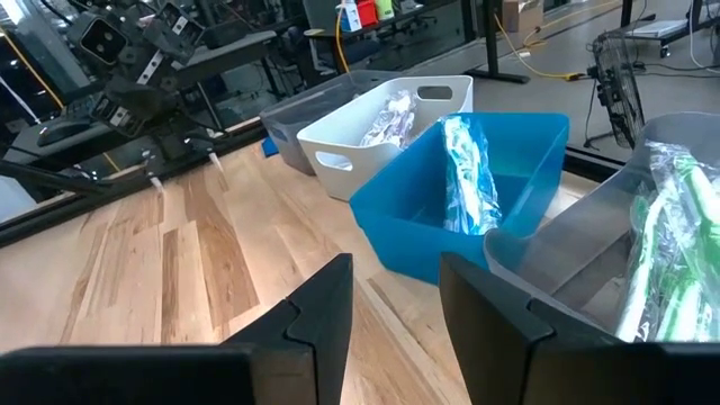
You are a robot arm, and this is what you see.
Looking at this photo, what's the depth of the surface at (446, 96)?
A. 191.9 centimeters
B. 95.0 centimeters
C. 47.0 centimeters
C. 47.0 centimeters
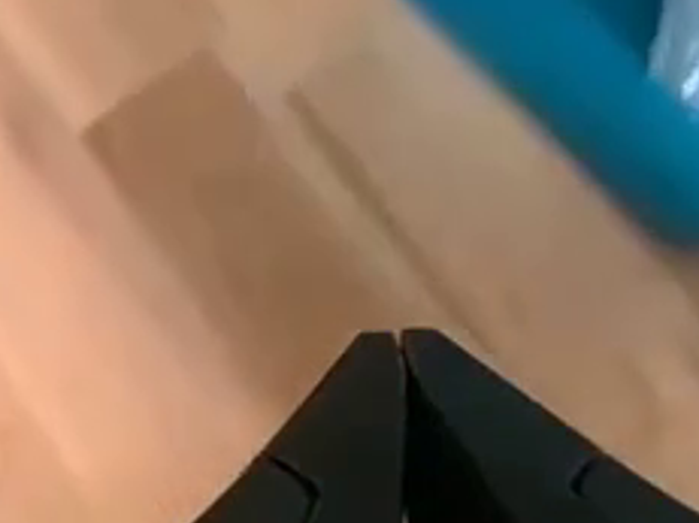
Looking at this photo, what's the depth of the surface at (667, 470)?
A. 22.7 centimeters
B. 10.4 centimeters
A. 22.7 centimeters
